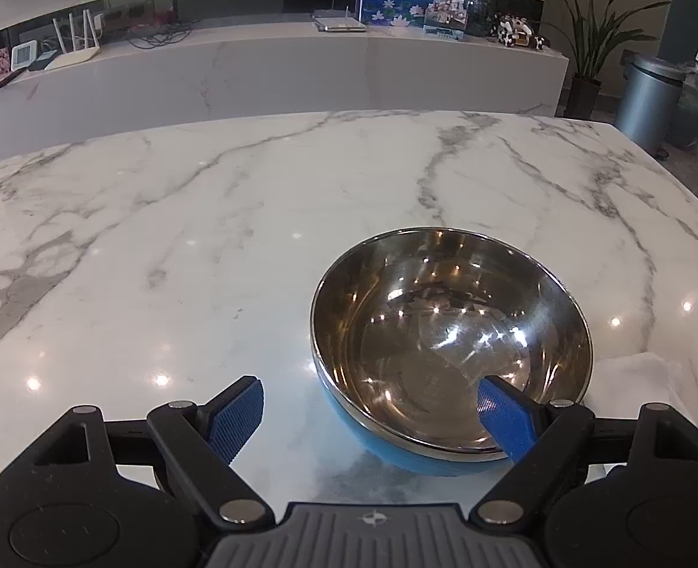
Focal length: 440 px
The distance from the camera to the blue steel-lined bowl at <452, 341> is 21.8 cm.
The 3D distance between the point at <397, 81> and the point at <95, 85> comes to 102.7 cm.
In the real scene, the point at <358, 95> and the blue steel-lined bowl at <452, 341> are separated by 135.3 cm, point to point.
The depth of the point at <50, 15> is 112.3 cm.
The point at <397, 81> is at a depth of 138.1 cm.
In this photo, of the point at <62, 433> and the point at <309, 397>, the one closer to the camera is the point at <62, 433>.
